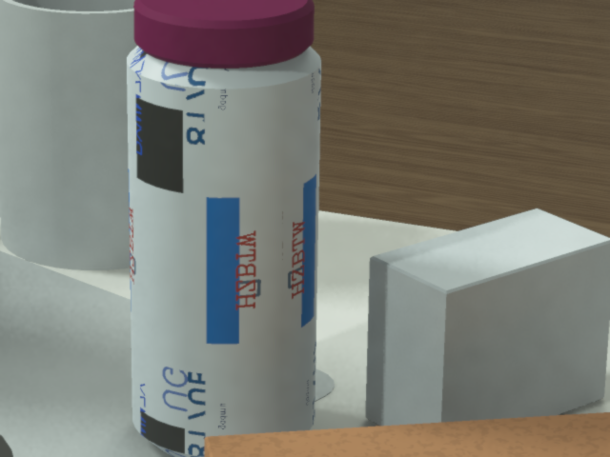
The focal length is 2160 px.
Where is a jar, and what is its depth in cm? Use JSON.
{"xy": [223, 218], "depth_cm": 66.5}
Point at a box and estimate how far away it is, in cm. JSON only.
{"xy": [489, 323], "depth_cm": 70.5}
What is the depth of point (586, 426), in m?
0.663
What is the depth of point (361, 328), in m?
0.808
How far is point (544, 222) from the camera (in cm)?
74.6
